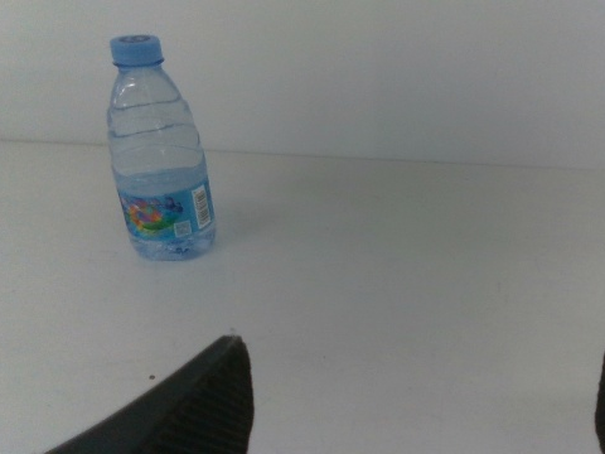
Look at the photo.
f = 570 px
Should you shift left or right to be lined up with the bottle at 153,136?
Left
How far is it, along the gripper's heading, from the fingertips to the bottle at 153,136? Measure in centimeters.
29.2 cm
